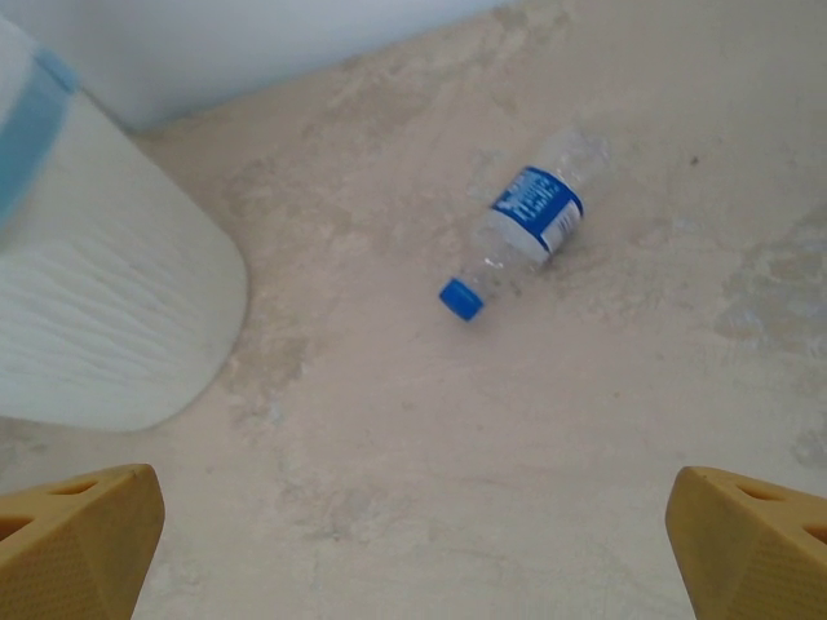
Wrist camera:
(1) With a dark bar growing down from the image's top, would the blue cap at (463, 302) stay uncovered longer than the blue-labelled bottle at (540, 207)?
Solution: Yes
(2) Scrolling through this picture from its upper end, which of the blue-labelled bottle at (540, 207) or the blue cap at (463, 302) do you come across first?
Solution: The blue-labelled bottle
